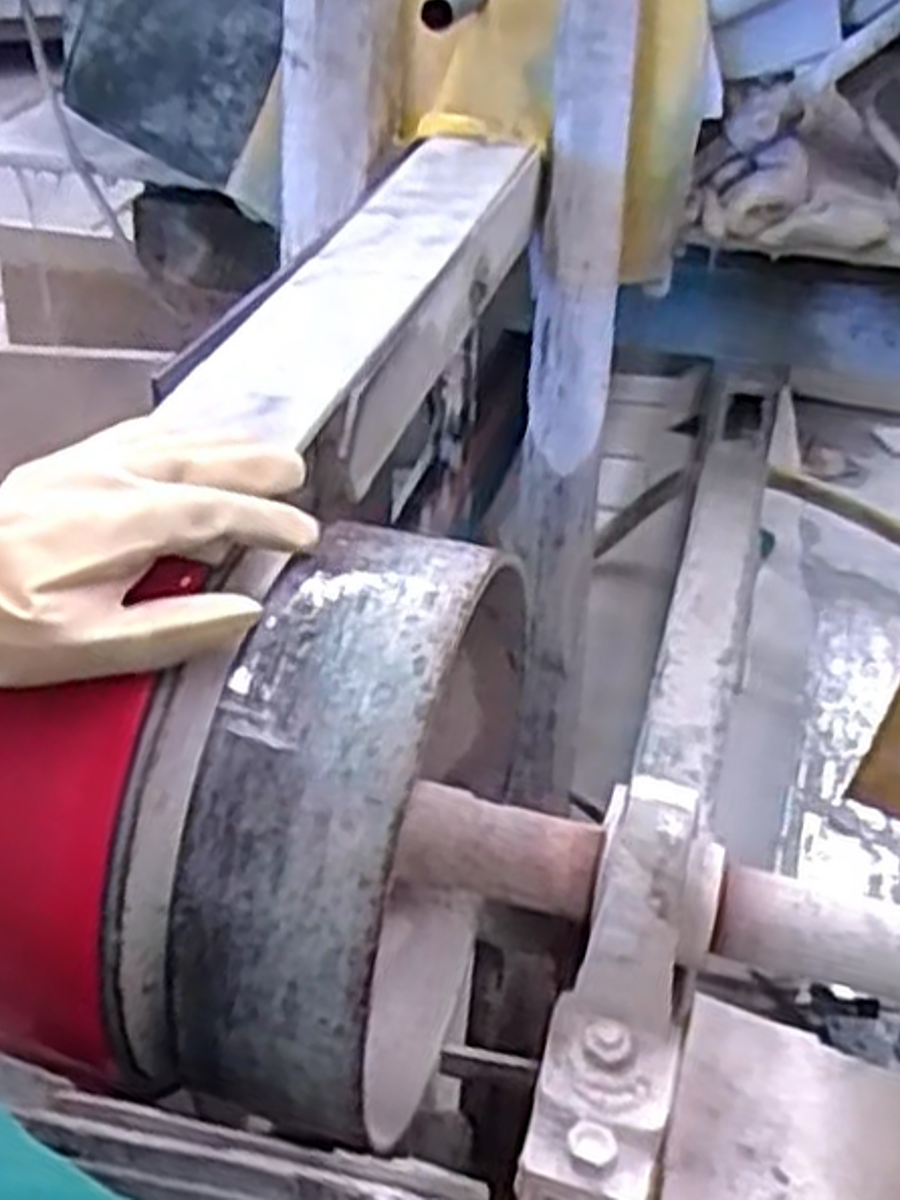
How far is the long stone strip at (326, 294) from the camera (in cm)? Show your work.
Opposite edges: (212, 433), (513, 148)
Actual span ≈ 22.6 cm
Span in pixels = √((513 - 212)² + (433 - 148)²) = 415 px
Focal length ≈ 1380 px
Depth = focal length · actual span / span in pixels = 1380 · 22.6 / 415 = 75.2 cm
